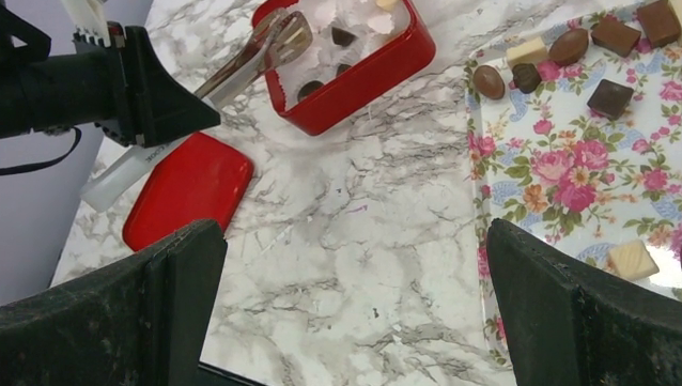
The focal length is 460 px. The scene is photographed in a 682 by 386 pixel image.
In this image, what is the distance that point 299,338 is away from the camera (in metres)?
0.48

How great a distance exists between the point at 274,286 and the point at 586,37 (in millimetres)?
395

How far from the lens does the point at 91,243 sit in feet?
2.41

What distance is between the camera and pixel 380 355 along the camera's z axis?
429mm

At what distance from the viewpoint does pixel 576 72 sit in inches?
15.66

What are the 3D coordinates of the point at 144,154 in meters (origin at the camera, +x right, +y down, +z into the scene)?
(-0.176, -0.035, 0.426)

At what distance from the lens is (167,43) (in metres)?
0.80

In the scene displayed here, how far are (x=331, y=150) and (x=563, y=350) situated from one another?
1.478 feet

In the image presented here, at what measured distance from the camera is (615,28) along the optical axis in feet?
1.23

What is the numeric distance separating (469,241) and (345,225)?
0.445ft

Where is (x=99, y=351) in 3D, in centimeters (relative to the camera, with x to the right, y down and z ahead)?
(-4.3, 2.8, 8.6)

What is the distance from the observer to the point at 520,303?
116mm

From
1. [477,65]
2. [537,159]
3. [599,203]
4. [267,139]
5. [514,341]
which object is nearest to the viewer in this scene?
[514,341]

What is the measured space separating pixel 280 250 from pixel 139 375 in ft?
1.41

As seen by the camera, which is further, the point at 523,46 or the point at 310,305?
the point at 310,305

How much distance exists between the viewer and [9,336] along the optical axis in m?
0.07

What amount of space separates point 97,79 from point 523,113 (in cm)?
36.2

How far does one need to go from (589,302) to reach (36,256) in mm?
903

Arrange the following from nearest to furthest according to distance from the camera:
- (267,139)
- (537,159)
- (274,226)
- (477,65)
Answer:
(537,159)
(477,65)
(274,226)
(267,139)

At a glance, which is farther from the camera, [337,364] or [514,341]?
[337,364]

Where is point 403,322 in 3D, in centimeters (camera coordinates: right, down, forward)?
(5.8, 11.8, 42.6)

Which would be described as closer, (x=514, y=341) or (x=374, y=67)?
(x=514, y=341)

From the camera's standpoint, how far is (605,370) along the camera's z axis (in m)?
0.07
